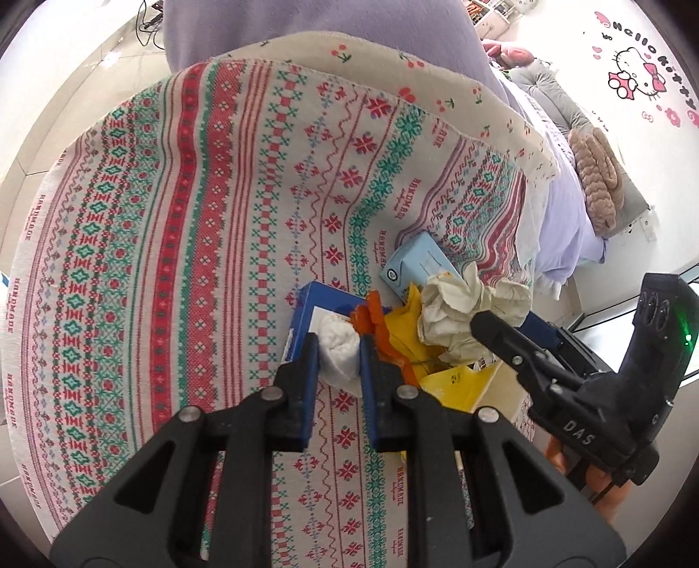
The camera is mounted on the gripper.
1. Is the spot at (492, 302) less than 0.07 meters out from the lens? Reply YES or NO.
NO
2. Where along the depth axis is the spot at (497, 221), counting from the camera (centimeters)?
About 24.5 centimeters from the camera.
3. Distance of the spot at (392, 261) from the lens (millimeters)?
216 millimeters from the camera.
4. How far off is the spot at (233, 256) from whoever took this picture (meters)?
Somewhere near 0.177 meters.
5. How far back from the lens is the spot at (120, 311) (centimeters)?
Looks like 12.8 centimeters.
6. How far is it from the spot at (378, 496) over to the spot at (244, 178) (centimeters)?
The distance is about 27.7 centimeters.
